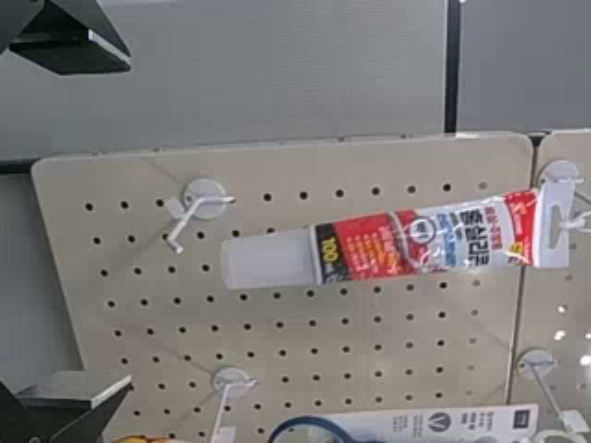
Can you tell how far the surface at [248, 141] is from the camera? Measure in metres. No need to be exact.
It's 0.34 m away.
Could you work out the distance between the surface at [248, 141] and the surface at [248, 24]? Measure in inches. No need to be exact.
Somewhere around 4 in.
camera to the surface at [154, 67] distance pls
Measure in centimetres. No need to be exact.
It's 33 cm away.
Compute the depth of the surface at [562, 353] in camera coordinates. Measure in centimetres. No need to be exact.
About 35 cm from the camera.
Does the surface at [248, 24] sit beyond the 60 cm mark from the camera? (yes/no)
No
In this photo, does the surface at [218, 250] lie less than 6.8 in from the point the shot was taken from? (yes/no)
No
